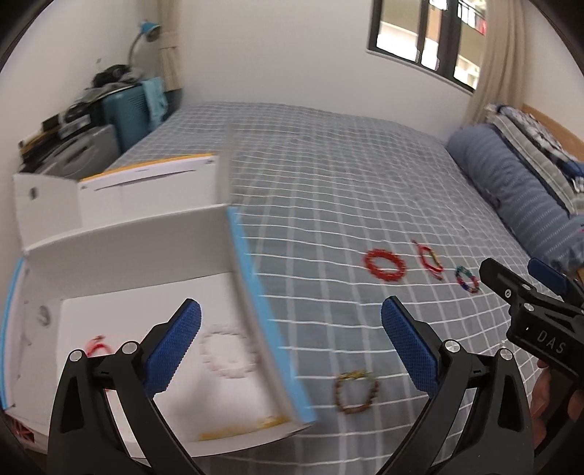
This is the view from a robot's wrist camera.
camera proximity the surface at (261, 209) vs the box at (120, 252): the box at (120, 252)
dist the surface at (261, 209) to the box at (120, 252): 0.290 m
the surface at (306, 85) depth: 0.955 m
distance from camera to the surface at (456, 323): 0.282 m
